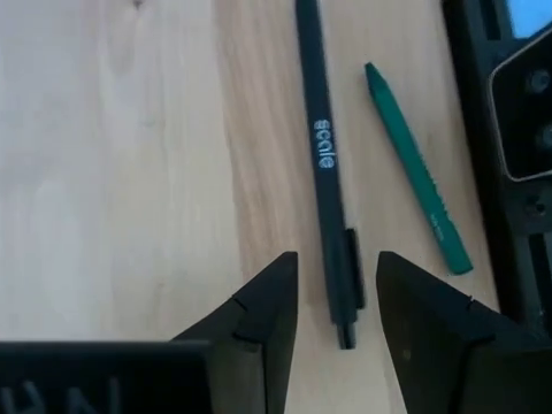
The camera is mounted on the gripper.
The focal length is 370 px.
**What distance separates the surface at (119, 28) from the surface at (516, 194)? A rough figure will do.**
17 centimeters.

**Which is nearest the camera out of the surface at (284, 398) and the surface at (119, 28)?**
The surface at (284, 398).

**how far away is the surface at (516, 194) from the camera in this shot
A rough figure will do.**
14 centimeters.

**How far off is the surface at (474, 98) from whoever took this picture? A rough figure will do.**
15 centimeters.

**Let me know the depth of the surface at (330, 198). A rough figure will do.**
14 centimeters.

